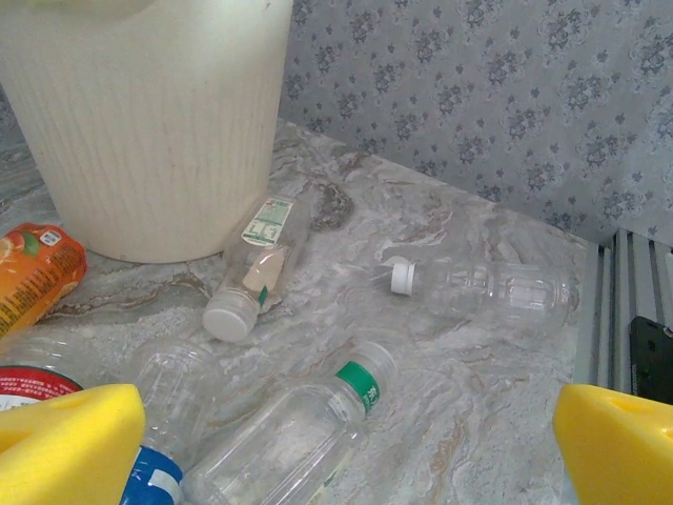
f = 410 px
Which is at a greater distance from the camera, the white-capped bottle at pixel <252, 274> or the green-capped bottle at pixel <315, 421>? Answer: The white-capped bottle
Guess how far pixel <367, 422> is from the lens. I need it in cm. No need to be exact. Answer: Roughly 31 cm
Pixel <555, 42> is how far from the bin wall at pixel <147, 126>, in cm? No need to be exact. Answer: Roughly 53 cm
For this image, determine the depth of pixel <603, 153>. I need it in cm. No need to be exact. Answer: Roughly 58 cm
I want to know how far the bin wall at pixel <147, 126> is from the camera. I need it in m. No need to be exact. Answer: Roughly 0.31 m
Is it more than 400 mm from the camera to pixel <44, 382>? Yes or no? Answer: No
